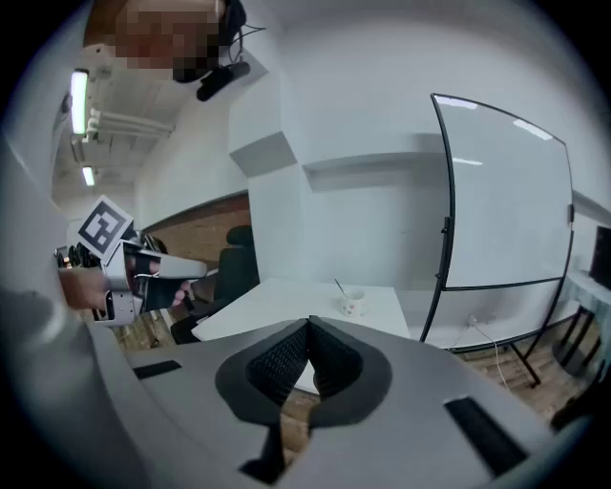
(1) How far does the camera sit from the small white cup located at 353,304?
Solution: roughly 48 centimetres
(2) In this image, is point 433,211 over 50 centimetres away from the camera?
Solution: yes
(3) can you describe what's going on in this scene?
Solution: it's a room with white walls and a wood-look floor, seen from just behind a dark gripper. someone on the left is holding another gripper device with a black and white marker on it. there's furniture ahead, including a dark chair, and a whiteboard stands on the right.
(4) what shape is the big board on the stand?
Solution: it's a rectangle, though the wide lens makes its edges look a bit curved.
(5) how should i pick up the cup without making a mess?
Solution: grip it gently around the sides and keep it upright so the thin thing sticking out of it doesn't fall out.
